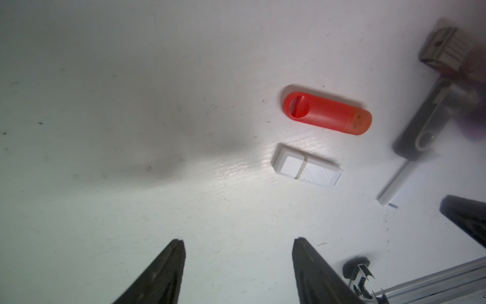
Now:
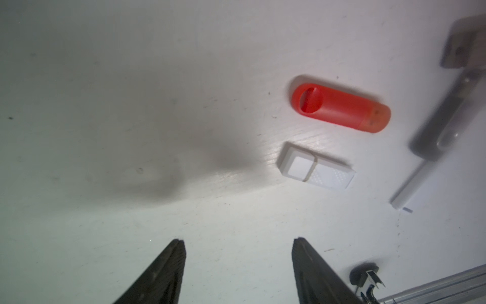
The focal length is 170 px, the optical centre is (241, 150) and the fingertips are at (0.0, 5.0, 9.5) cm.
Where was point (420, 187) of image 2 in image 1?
[403, 185]
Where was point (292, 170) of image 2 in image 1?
[284, 168]
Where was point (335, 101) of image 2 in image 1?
[320, 107]
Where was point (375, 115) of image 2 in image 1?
[357, 119]
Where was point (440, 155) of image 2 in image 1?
[420, 155]
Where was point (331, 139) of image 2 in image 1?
[320, 140]
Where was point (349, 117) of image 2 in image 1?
[334, 121]
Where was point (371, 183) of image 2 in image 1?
[359, 180]
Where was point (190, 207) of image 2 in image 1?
[193, 202]
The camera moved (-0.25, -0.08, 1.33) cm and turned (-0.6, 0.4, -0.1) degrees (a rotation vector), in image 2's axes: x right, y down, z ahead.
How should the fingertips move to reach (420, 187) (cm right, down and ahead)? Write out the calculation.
In image 1: (403, 185)
Lens distortion: small
Without the rotation = (403, 185) rotated by (0.6, -0.4, 0.1) degrees = (400, 183)
Parallax in x = 400 - 420 = -20 px
Pixels from centre = 400 - 241 = 159 px
Depth = (focal length × move right - pixels from centre × move ahead) / parallax = (170 × (-0.25) - 159 × 1.33) / (-20) = (-42.5 - 211.47) / (-20) = -253.97 / (-20) = 12.7 cm
Right of the camera ≈ 13.4 cm
Down from the camera ≈ 2.6 cm
Offset = (right, down, depth) - fingertips = (13.4, 2.6, 12.7) - (0.0, 5.0, 9.5) = (13.4, -2.4, 3.2) cm
Between the fingers? no
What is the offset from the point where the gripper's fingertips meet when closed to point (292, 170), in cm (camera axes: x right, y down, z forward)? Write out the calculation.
In image 1: (284, 168)
Lens distortion: small
Without the rotation = (284, 168) rotated by (0.6, -0.4, 0.1) degrees = (283, 166)
Parallax in x = 283 - 292 = -9 px, too small to triangulate
Depth by eye ≈ 11.1 cm
Right of the camera = (x - centre x) × depth / focal length = (292 - 241) × 11.1 / 170 = 3.3 cm
Down from the camera = (y - centre y) × depth / focal length = (170 - 150) × 11.1 / 170 = 1.3 cm
Offset = (right, down, depth) - fingertips = (3.3, 1.3, 11.1) - (0.0, 5.0, 9.5) = (3.3, -3.7, 1.6) cm
Between the fingers? no
